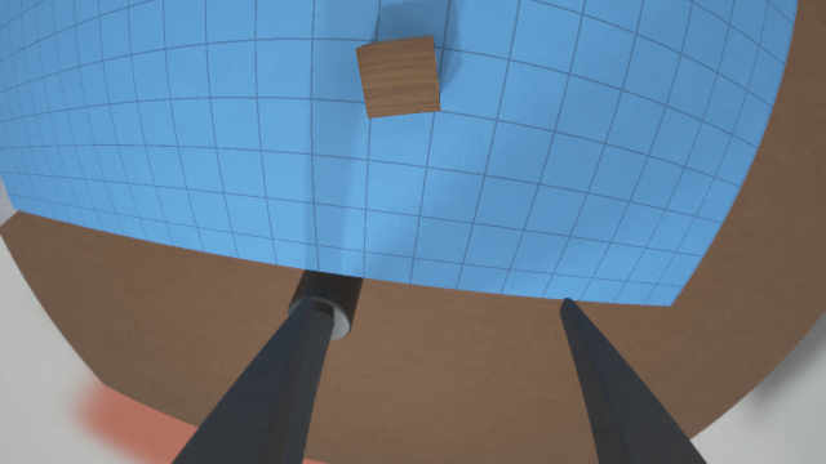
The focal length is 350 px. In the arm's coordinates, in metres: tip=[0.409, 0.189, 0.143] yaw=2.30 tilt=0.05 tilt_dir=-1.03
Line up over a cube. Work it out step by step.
Cube: at (399, 76)
Spot straight below the gripper: (440, 133)
Error right in the image ≈ -0.030 m
Error up in the image ≈ 0.062 m
Image right, in the arm's axes = (cos(yaw), sin(yaw)) = (cos(2.30), sin(2.30)) = (-0.666, 0.746)
Image up, in the arm's axes = (-sin(yaw), cos(yaw)) = (-0.746, -0.666)
Move = error right × image right + error up × image up = -0.030 × (-0.666, 0.746) + 0.062 × (-0.746, -0.666) = (-0.026, -0.064) m
Goal = tip + move = (0.409, 0.189) + (-0.026, -0.064) = (0.383, 0.125) m
Length of the move = √((-0.026)² + (-0.064)²) = 0.069 m
Lined up before the move (within 0.02 m)? 0.069 ≥ 0.02, so no
